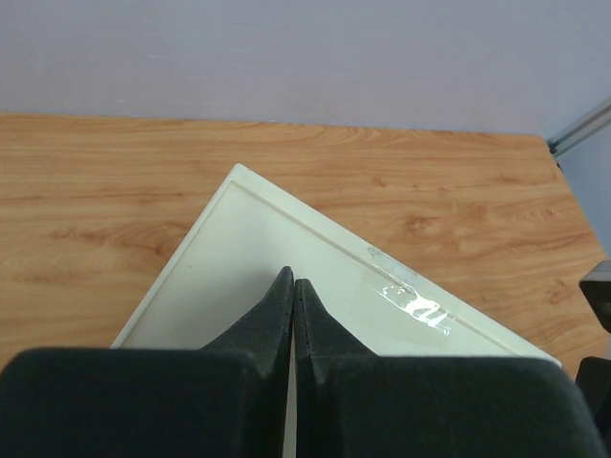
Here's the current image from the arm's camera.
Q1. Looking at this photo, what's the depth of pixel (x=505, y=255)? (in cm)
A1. Roughly 57 cm

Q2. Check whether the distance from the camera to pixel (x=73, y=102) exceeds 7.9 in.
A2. Yep

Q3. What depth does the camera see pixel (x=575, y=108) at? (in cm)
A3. Roughly 68 cm

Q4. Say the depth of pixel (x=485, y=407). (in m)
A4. Roughly 0.03 m

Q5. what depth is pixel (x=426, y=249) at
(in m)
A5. Roughly 0.52 m

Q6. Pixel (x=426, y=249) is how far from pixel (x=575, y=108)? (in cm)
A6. Roughly 41 cm

